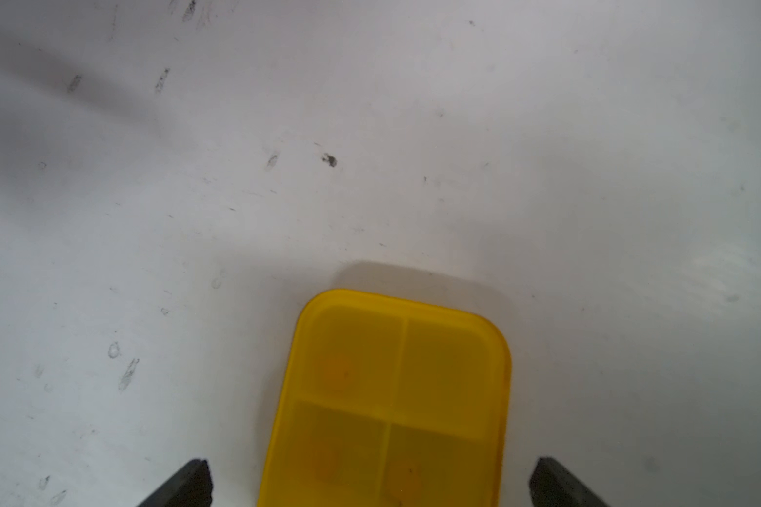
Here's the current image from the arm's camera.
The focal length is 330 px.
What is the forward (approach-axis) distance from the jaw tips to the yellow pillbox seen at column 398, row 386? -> 1.8cm.
